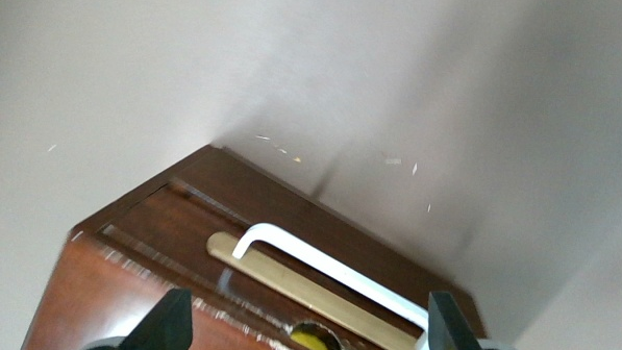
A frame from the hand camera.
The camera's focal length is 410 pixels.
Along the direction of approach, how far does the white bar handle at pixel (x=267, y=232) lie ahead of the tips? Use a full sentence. The approach depth from the fingertips to the white bar handle at pixel (x=267, y=232) is about 0.120 meters.
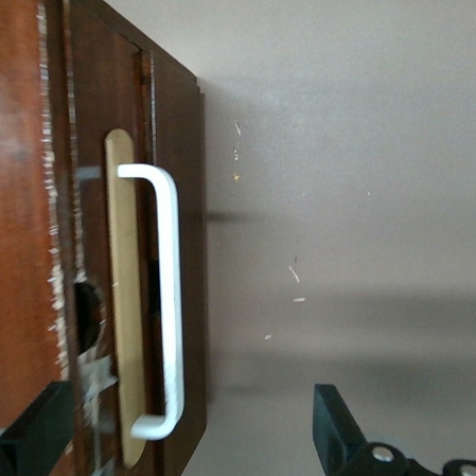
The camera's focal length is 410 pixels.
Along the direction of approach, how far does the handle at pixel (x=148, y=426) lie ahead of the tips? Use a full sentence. The approach depth from the fingertips to the handle at pixel (x=148, y=426) is about 0.072 meters.
